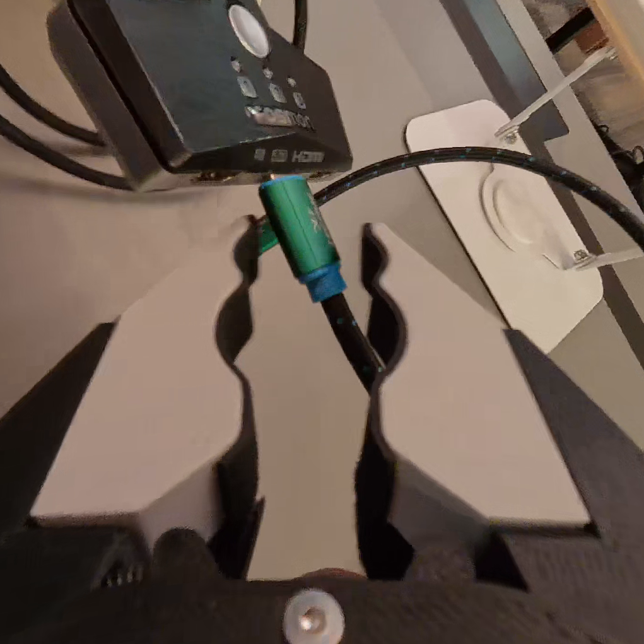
depth to the green plug @ (298, 225) - 4.9 inches.
the switch @ (203, 87) to the green plug @ (298, 225) straight line - 1.5 inches.
sensor-to-switch @ (203, 87) distance - 4.0 inches.
depth of the point at (341, 12) - 16.4 inches.
depth at the point at (132, 258) - 10.4 inches.
